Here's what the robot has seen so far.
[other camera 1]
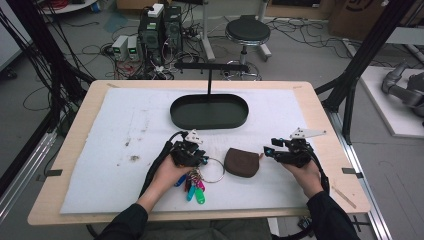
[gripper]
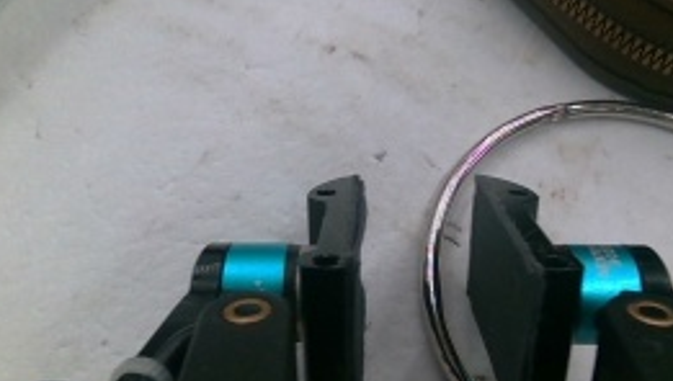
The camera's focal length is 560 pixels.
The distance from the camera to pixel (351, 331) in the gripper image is 0.076m.
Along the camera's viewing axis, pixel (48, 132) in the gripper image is 0.126m out.
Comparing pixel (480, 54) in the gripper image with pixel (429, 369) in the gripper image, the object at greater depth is pixel (480, 54) in the gripper image.
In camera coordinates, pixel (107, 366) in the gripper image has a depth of 0.104m.
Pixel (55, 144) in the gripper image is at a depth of 0.124m.
